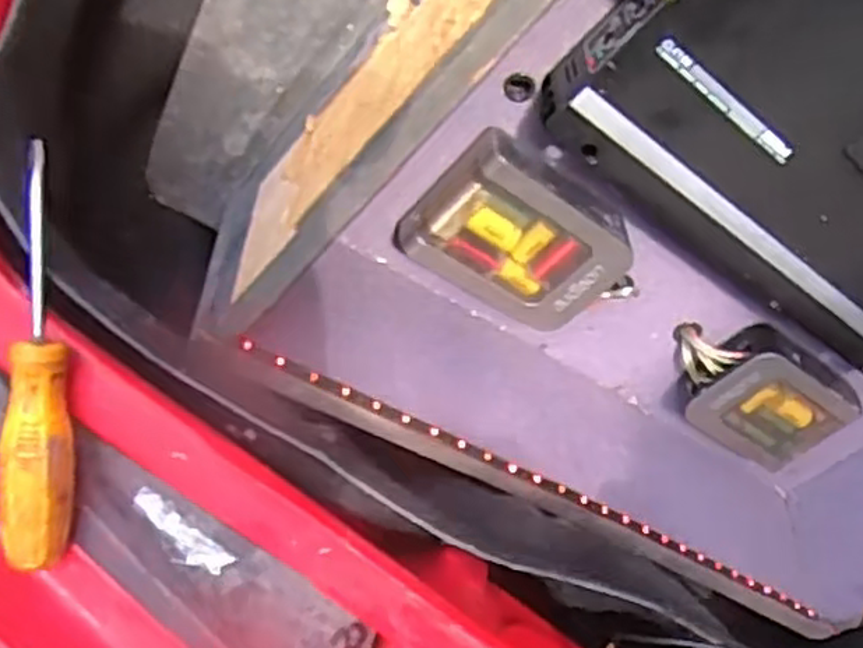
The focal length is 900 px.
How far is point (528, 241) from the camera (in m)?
0.54
